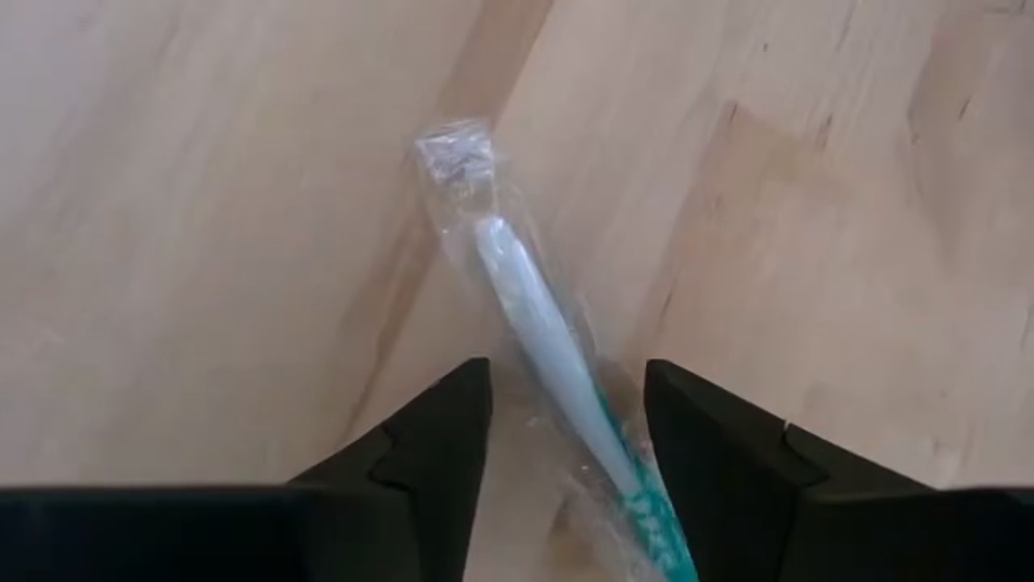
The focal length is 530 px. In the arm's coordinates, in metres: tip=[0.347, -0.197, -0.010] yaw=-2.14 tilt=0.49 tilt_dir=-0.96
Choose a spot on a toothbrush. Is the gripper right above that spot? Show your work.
Toothbrush: pixel (530, 317)
Where the gripper would land: (569, 387)
Error right in the picture: about -0.011 m
Error up in the picture: about 0.015 m
Picture right, in the arm's axes = (cos(yaw), sin(yaw)) = (cos(-2.14), sin(-2.14)) = (-0.539, -0.842)
Picture up, in the arm's axes = (-sin(yaw), cos(yaw)) = (0.842, -0.539)
Move = error right * picture right + error up * picture up = -0.011 * (-0.539, -0.842) + 0.015 * (0.842, -0.539) = (0.019, 0.001) m
Goal = tip + move = (0.347, -0.197) + (0.019, 0.001) = (0.366, -0.196) m
Distance to move = sqrt(0.019^2 + 0.001^2) = 0.019 m
Lined up (within 0.02 m)? 0.019 < 0.02, so yes
